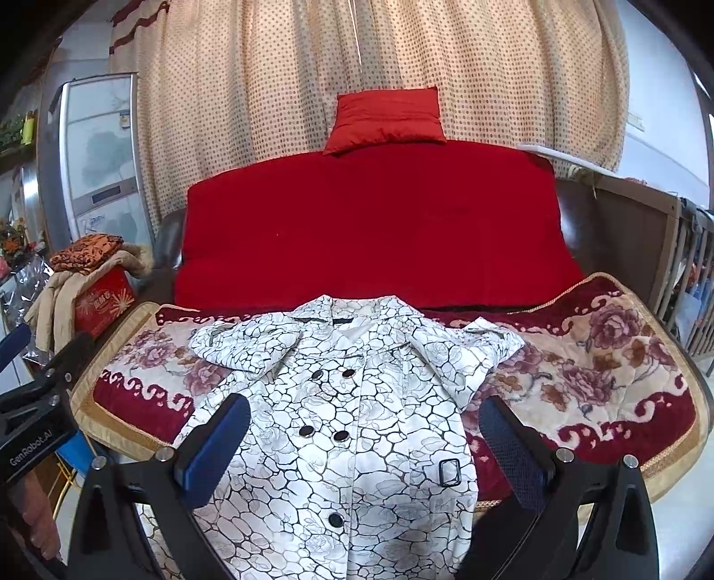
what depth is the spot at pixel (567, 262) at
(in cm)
Roughly 68.0 cm from the viewpoint.
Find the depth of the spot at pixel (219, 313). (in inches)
That's 31.8 in.
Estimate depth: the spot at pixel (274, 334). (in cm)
I'd say 54.6 cm.
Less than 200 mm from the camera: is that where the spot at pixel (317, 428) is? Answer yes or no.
No.
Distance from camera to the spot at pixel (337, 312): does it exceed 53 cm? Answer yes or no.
Yes.
